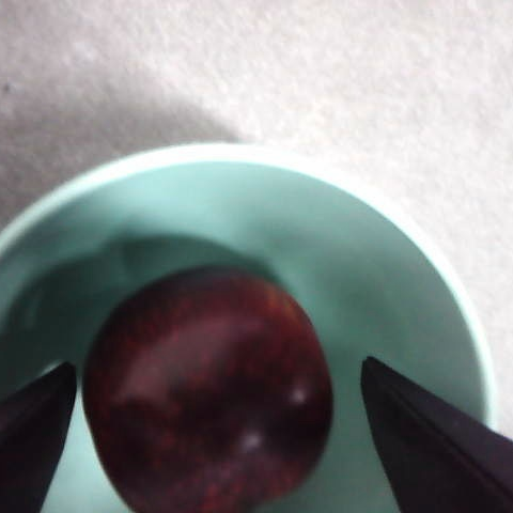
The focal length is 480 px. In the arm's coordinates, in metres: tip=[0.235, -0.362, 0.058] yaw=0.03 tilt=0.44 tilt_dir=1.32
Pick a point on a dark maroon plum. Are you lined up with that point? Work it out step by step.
Dark maroon plum: pixel (207, 391)
Going straight down, the gripper lands at: (224, 373)
Error right in the image ≈ -0.007 m
Error up in the image ≈ 0.001 m
Image right, in the arm's axes = (cos(yaw), sin(yaw)) = (cos(0.03), sin(0.03)) = (1.000, 0.030)
Image up, in the arm's axes = (-sin(yaw), cos(yaw)) = (-0.030, 1.000)
Move = error right × image right + error up × image up = -0.007 × (1.000, 0.030) + 0.001 × (-0.030, 1.000) = (-0.007, 0.001) m
New position = tip + move = (0.235, -0.362) + (-0.007, 0.001) = (0.228, -0.361) m
Length of the move = √((-0.007)² + 0.001²) = 0.007 m
Lined up (within 0.02 m)? 0.007 < 0.02, so yes
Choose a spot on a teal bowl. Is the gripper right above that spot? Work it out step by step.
Teal bowl: pixel (223, 203)
Going straight down, the gripper lands at: (224, 373)
Error right in the image ≈ -0.001 m
Error up in the image ≈ 0.044 m
Image right, in the arm's axes = (cos(yaw), sin(yaw)) = (cos(0.03), sin(0.03)) = (1.000, 0.030)
Image up, in the arm's axes = (-sin(yaw), cos(yaw)) = (-0.030, 1.000)
Move = error right × image right + error up × image up = -0.001 × (1.000, 0.030) + 0.044 × (-0.030, 1.000) = (-0.002, 0.044) m
New position = tip + move = (0.235, -0.362) + (-0.002, 0.044) = (0.233, -0.318) m
Length of the move = √((-0.002)² + 0.044²) = 0.044 m
Lined up (within 0.02 m)? 0.044 ≥ 0.02, so no
